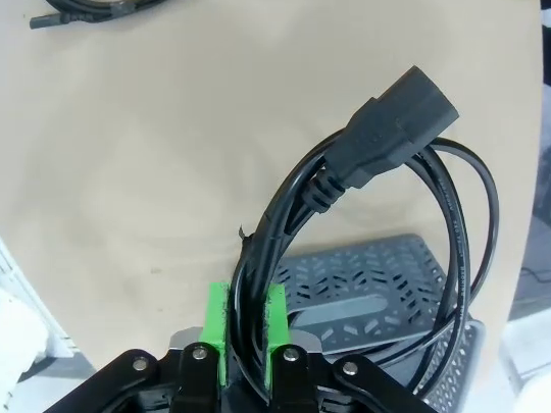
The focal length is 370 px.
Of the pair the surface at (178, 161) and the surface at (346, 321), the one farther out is the surface at (178, 161).
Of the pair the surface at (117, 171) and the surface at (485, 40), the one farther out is the surface at (117, 171).
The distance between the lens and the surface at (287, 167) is 12.4 inches.
